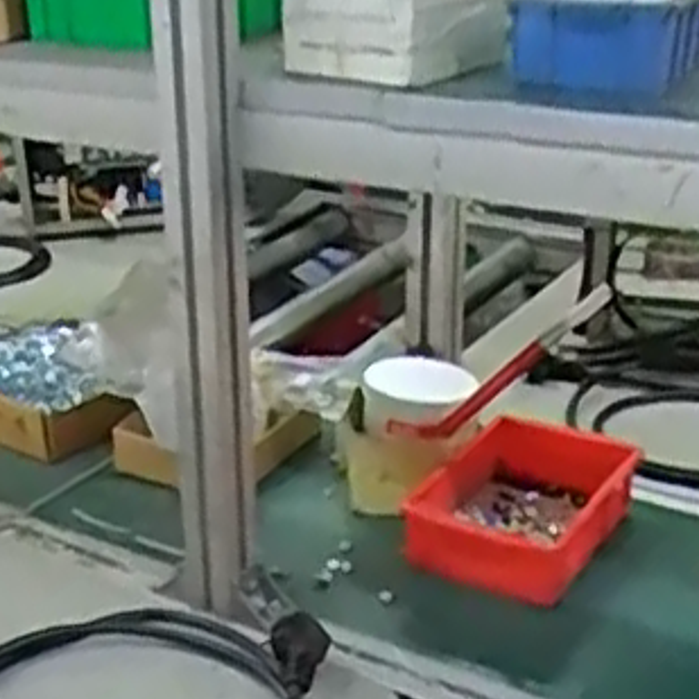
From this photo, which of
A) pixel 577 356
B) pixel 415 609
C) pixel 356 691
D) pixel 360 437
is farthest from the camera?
pixel 577 356

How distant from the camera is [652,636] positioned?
0.959 metres

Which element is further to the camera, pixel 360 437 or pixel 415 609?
pixel 360 437

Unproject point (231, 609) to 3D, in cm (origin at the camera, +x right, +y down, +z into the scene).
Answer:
(-8.9, 19.7, 95.7)

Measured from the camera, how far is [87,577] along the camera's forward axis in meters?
1.018

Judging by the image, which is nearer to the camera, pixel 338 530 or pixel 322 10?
pixel 322 10

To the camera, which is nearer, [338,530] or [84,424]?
[338,530]

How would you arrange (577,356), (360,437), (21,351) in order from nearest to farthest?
(360,437), (21,351), (577,356)

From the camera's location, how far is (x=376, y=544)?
3.494 feet

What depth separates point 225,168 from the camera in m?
0.821

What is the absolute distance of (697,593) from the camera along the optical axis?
3.295ft

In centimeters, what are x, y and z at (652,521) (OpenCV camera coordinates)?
(25.3, 14.5, 109.4)

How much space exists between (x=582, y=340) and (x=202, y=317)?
0.653 m

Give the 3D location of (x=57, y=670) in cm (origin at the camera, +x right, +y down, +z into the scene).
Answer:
(-21.1, 23.3, 90.5)

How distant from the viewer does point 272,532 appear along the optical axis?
1035mm

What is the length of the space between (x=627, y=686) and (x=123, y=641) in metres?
0.365

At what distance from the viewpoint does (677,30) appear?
73.1 centimetres

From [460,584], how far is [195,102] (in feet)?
1.462

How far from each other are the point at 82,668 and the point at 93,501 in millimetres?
278

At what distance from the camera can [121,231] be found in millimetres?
1821

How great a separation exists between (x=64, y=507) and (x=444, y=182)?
22.20 inches

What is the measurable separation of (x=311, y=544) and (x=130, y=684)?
0.210 meters

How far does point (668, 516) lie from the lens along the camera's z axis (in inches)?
43.34
